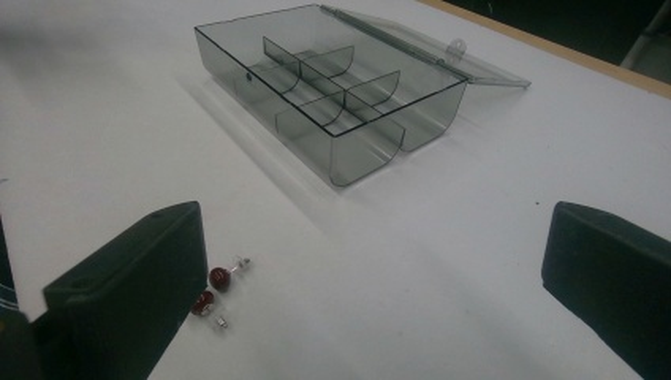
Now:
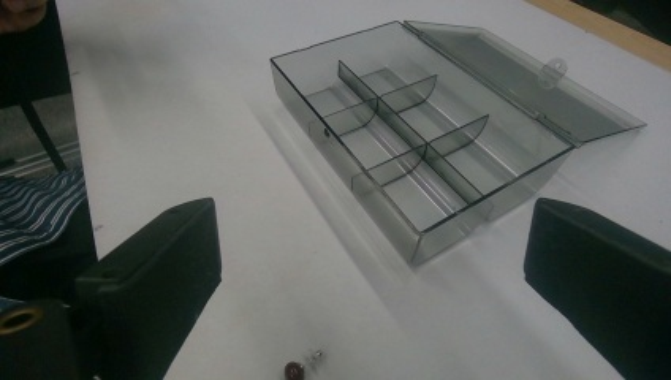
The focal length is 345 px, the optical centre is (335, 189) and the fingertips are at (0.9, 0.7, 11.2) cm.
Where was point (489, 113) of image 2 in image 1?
[400, 69]
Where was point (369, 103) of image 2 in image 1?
[292, 68]
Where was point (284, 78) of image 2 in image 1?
[207, 39]
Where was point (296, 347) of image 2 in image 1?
[223, 257]
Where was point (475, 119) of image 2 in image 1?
[388, 74]
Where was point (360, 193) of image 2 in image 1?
[287, 136]
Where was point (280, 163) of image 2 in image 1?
[209, 121]
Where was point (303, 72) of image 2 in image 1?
[228, 44]
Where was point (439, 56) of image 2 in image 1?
[353, 29]
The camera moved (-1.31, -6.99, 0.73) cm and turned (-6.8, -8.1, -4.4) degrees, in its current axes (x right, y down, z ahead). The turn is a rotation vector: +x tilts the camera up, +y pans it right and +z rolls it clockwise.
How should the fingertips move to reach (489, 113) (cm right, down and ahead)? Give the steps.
Same point in image 1: (400, 69)
Lens distortion: small
Corrected for the turn = (400, 69) rotated by (6.8, 8.1, 4.4) degrees = (469, 23)
Parallax in y = 23 - 113 = -90 px
Pixels from centre = 23 - 189 = -166 px
Depth = (focal length * move down - pixels from centre * move ahead) / parallax = (345 * (-6.99) - (-166) * 0.73) / (-90) = (-2411.55 - (-121.18)) / (-90) = -2290.37 / (-90) = 25.4 cm
Right of the camera ≈ 11.5 cm
Down from the camera ≈ -5.7 cm
Offset = (right, down, depth) - fingertips = (11.5, -5.7, 25.4) - (0.9, 0.7, 11.2) = (10.6, -6.4, 14.2) cm
Between the fingers? no
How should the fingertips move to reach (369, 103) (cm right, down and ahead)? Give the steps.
Same point in image 1: (292, 68)
Lens distortion: small
Corrected for the turn = (292, 68) rotated by (6.8, 8.1, 4.4) degrees = (352, 19)
Parallax in y = 19 - 103 = -84 px
Pixels from centre = 19 - 189 = -170 px
Depth = (focal length * move down - pixels from centre * move ahead) / parallax = (345 * (-6.99) - (-170) * 0.73) / (-84) = (-2411.55 - (-124.1)) / (-84) = -2287.45 / (-84) = 27.2 cm
Right of the camera = (x - centre x) * depth / focal length = (369 - 335) * 27.2 / 345 = 2.7 cm
Down from the camera = (y - centre y) * depth / focal length = (103 - 189) * 27.2 / 345 = -6.8 cm
Offset = (right, down, depth) - fingertips = (2.7, -6.8, 27.2) - (0.9, 0.7, 11.2) = (1.8, -7.5, 16.0) cm
Between the fingers? no
